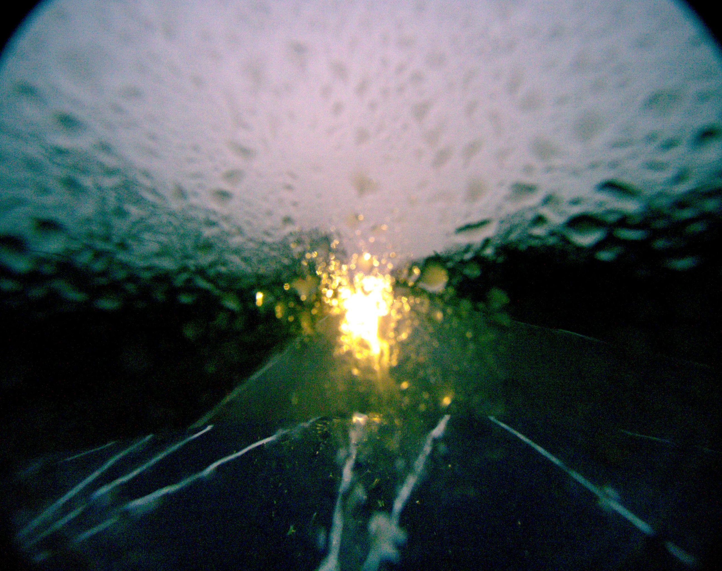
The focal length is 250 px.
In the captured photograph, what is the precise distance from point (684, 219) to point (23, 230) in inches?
2107

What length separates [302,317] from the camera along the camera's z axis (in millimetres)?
14001

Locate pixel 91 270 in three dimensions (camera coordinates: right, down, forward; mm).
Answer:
(-29624, -1911, 27711)

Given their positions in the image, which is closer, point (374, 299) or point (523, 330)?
point (523, 330)

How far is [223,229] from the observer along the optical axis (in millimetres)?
37197

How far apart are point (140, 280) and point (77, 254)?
6.31 metres

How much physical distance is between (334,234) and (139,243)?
4036cm

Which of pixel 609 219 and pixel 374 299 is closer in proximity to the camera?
pixel 609 219

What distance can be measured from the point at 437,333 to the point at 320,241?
61.9m

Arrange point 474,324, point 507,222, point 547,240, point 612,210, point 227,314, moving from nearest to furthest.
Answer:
point 474,324 → point 227,314 → point 612,210 → point 547,240 → point 507,222

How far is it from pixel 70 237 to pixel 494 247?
44.9m

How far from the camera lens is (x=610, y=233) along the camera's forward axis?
12816 mm

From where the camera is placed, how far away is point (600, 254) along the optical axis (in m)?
11.4

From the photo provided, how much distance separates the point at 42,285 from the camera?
555cm

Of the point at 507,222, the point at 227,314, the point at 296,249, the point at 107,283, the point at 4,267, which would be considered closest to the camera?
the point at 4,267

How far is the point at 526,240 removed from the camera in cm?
1897

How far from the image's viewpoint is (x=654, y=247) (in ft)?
30.8

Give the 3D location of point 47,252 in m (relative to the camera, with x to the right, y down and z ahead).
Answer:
(-33.39, -3.79, 26.92)

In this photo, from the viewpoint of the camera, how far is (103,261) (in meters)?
28.0

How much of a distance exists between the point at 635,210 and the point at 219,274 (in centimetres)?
4921

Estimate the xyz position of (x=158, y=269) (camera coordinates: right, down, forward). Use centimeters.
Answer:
(-2704, -247, 3366)

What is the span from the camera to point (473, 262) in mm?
26337

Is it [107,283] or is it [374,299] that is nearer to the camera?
[374,299]
